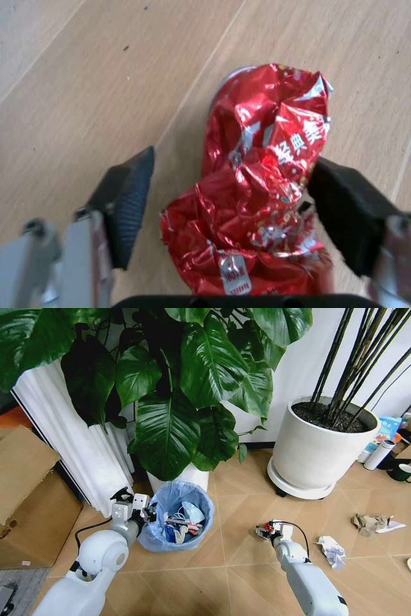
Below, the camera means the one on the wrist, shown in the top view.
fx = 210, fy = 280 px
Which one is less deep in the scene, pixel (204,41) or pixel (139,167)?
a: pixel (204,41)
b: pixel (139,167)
b
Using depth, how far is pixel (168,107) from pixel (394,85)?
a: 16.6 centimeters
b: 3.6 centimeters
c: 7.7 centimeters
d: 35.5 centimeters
a
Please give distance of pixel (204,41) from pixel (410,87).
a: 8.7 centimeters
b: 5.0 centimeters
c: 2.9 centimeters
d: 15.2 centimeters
d
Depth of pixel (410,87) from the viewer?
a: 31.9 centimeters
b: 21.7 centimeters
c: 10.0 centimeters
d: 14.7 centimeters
d
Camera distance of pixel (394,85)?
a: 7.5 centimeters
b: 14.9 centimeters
b
